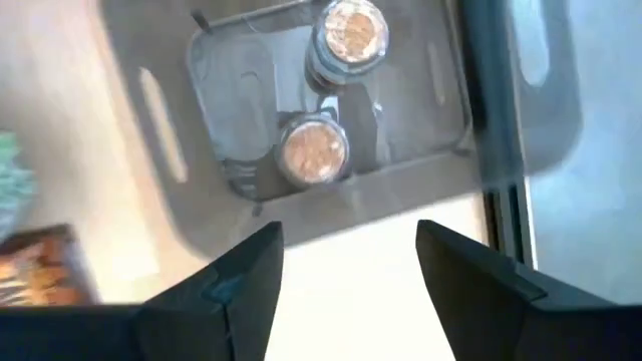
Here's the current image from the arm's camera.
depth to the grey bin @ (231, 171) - 22.5 cm.
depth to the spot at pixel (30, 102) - 21.1 cm.
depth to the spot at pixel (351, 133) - 22.6 cm.
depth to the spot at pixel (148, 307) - 3.6 cm.
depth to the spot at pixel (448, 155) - 23.2 cm.
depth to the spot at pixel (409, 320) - 24.8 cm.
